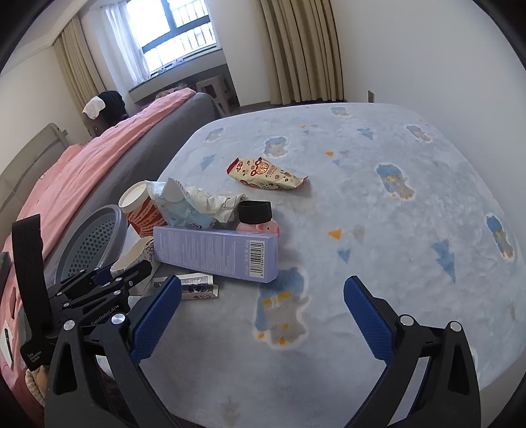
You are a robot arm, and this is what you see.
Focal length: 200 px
Q1. If the picture were gradually cropped from its right side, which of the red-and-white cup or the snack wrapper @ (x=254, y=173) would survive longer?
A1. the red-and-white cup

Q2. Between the snack wrapper and the red-and-white cup, which has the larger pixel column number, counting from the image's left edge: the snack wrapper or the red-and-white cup?
A2. the snack wrapper

